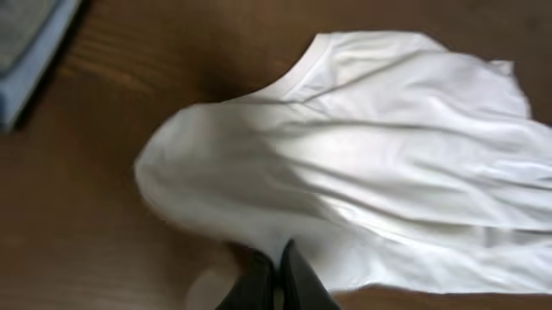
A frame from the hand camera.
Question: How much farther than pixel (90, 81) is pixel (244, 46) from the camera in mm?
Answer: 55 mm.

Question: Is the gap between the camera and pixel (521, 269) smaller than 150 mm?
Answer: Nope.

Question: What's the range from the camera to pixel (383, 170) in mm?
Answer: 292 mm.

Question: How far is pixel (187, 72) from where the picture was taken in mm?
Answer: 268 mm.

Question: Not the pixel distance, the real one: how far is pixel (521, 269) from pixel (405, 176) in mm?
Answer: 168 mm.

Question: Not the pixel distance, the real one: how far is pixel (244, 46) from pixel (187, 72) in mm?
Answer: 68 mm.

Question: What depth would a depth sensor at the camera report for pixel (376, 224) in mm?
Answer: 269 mm.

